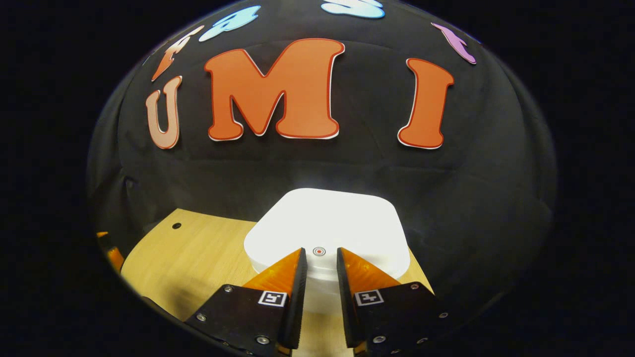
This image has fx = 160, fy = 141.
The distance between the lens and pixel (363, 117) is 315 mm.
The distance of pixel (369, 282) from pixel (363, 117) is about 339 mm.
Looking through the camera, pixel (310, 63) is about 237 mm away.
The picture puts pixel (205, 167) at a depth of 406 mm.
